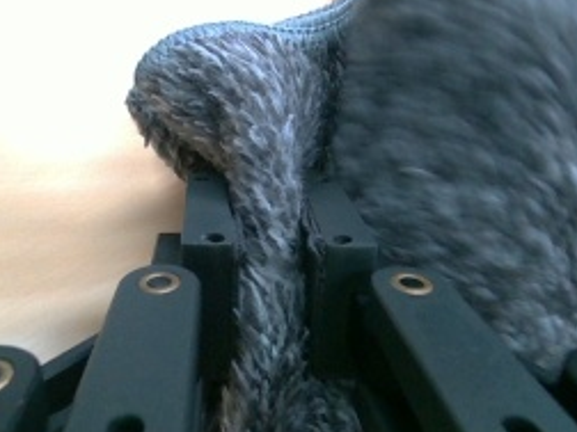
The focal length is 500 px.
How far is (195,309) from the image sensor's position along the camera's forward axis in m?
0.068

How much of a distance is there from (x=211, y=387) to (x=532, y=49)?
0.301 feet

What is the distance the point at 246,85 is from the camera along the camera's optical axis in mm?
98

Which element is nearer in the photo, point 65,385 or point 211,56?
point 65,385

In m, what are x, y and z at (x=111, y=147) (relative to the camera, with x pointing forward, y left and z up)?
(0.212, 0.079, 0.030)

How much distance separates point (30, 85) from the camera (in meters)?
0.216

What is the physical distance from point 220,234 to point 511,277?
0.062m

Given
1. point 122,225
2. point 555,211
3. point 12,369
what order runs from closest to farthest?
point 12,369
point 555,211
point 122,225

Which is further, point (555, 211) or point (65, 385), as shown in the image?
point (555, 211)

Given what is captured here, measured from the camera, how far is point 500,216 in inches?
4.24

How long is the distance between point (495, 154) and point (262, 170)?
50 millimetres

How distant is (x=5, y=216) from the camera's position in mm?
167

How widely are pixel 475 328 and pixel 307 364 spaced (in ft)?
0.100

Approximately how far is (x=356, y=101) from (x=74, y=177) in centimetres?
12.6

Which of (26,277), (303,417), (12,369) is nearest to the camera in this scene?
(12,369)

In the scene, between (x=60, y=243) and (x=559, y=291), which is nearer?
(x=559, y=291)

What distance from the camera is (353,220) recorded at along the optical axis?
0.301 ft

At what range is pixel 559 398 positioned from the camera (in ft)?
0.212

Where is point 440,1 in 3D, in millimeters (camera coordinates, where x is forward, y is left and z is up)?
(111, -32, 46)

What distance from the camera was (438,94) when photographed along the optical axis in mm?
112

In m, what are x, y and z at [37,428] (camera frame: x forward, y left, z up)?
(0.055, 0.030, -0.025)

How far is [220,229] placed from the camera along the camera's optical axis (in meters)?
0.085

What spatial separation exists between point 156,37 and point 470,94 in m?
0.224
